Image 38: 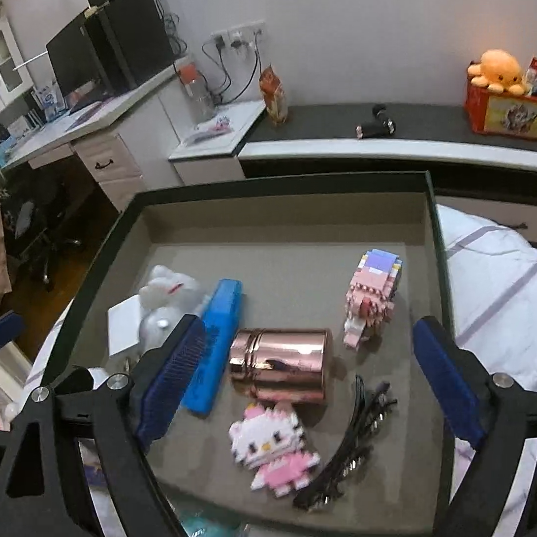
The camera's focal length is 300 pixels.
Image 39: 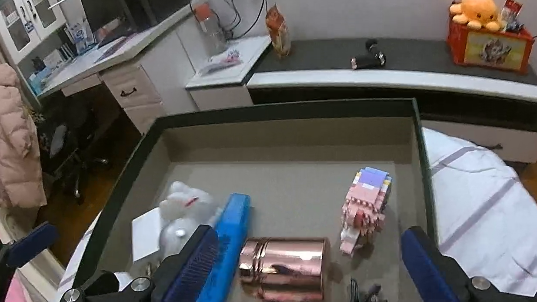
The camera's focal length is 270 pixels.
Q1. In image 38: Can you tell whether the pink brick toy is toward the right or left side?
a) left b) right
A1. b)

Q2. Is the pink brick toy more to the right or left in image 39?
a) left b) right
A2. b)

